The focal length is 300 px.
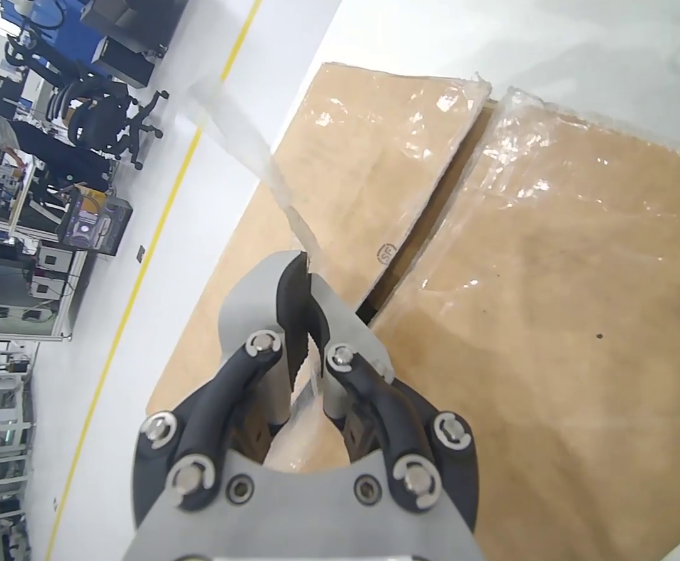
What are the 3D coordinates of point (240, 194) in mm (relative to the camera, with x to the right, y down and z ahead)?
(-518, -451, 1520)

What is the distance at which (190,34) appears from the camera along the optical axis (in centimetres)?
228.5

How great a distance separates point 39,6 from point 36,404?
175.19 inches

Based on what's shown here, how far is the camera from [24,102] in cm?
311.0

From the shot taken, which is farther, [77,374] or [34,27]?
[77,374]

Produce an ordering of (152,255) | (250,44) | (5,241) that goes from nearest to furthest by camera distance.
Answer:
(250,44)
(152,255)
(5,241)

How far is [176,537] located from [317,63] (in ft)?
1.745

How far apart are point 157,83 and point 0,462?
4828 millimetres

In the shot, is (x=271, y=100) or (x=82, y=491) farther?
(x=82, y=491)

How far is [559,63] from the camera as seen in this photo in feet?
0.863

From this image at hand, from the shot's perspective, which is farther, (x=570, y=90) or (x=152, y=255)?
(x=152, y=255)

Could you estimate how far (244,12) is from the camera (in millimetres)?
1828

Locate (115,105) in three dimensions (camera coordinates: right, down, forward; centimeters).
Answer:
(-171.3, -135.3, 205.2)

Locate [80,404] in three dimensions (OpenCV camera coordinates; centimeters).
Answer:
(-230.6, 110.9, 236.1)

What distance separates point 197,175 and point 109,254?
4.230 feet

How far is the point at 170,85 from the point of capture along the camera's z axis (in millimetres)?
2311

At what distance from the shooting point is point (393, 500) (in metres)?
0.061

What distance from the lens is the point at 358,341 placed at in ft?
0.344

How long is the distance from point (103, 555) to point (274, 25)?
360.9 centimetres

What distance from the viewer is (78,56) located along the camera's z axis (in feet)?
8.488

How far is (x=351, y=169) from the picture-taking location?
0.166 m

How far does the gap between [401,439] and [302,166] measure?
0.165 m

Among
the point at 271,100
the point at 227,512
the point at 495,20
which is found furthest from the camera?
the point at 271,100
